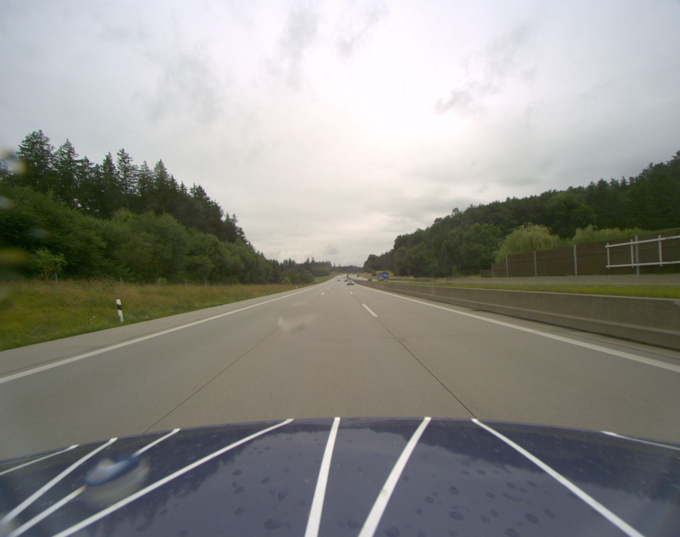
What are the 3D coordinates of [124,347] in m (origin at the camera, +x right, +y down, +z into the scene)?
(-6.04, 2.24, 7.33)

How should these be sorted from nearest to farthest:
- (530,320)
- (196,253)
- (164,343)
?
1. (164,343)
2. (530,320)
3. (196,253)

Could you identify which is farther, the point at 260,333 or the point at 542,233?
the point at 542,233

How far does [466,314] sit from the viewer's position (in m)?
11.3

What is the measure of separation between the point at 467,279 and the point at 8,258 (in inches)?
2382

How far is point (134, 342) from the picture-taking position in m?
7.99

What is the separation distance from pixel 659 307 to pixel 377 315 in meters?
8.18

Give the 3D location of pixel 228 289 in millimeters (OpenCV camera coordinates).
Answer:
(-16802, 3185, 39891)

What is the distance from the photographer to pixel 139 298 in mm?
19679

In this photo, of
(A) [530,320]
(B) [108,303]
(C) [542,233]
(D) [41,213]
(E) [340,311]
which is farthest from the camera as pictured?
(C) [542,233]

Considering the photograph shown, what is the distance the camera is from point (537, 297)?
28.8ft

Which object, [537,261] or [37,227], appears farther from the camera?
[537,261]

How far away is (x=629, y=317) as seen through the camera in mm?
5978

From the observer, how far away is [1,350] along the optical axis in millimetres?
7039

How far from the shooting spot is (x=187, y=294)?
973 inches

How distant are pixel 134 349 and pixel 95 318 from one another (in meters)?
10.2

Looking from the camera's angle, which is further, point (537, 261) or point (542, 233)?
point (542, 233)

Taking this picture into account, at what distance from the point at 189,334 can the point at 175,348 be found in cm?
207

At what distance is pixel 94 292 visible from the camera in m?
17.0

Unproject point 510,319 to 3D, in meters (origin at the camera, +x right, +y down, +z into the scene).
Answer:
(6.39, 1.92, 9.99)

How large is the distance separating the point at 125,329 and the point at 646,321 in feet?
52.2

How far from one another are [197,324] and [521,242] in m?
57.2

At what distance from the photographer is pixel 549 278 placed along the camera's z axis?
31.6 metres
